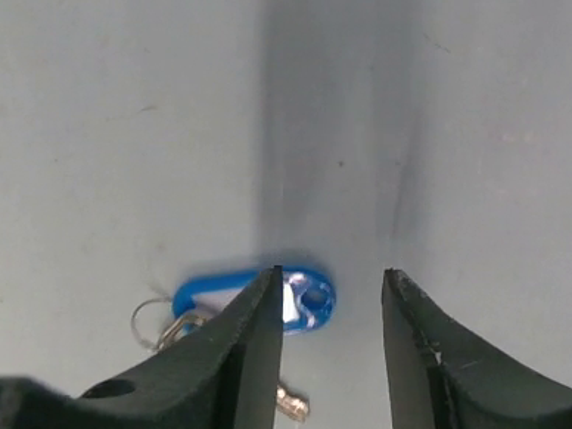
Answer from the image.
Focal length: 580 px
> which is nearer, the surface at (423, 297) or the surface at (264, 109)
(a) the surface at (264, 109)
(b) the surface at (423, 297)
(b)
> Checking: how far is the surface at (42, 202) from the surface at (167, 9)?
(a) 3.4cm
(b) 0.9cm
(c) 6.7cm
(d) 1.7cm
(c)
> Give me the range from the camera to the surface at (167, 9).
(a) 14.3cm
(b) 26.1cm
(a)
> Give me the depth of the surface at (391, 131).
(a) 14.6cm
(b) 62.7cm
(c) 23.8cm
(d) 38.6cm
(a)
